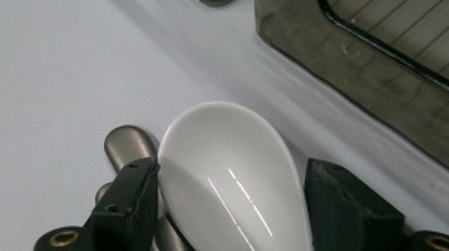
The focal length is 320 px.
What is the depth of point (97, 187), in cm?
12.5
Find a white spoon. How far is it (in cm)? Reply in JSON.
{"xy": [241, 208], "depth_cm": 8.9}
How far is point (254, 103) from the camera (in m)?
0.128
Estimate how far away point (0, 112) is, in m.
0.152
